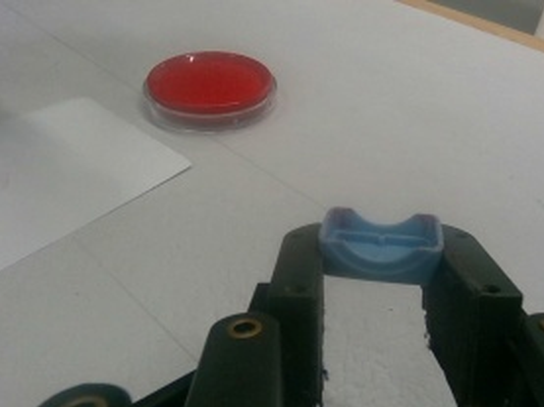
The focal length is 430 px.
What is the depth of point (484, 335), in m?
0.07
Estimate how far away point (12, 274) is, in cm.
16.8
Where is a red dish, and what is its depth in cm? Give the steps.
Pixel: (209, 83)
Edge pixels: (146, 89), (273, 89)
Span in pixels = 273 − 146 = 127 px
Real span ≈ 7.4 cm
Distance from the camera = focal length × real span ÷ span in pixels = 430 × 7.4 ÷ 127 = 25.1 cm
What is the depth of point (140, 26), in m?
0.35
